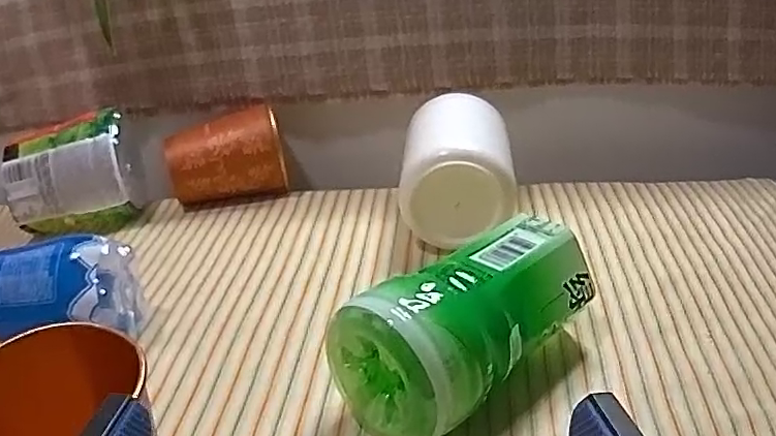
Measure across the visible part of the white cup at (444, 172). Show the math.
Physical size: about 6.6 cm
Edges: (398, 180), (512, 161)
Apparent size = sqrt((512 - 398)^2 + (180 - 161)^2) = 116 px
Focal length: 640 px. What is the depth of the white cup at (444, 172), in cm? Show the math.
Distance = focal length * physical size / apparent size = 640 * 6.6 / 116 = 36.4 cm
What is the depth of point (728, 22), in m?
0.416
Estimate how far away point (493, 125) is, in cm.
39.6
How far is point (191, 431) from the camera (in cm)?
26.7
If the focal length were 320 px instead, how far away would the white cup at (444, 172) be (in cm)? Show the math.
Distance = focal length * physical size / apparent size = 320 * 6.6 / 116 = 18.2 cm
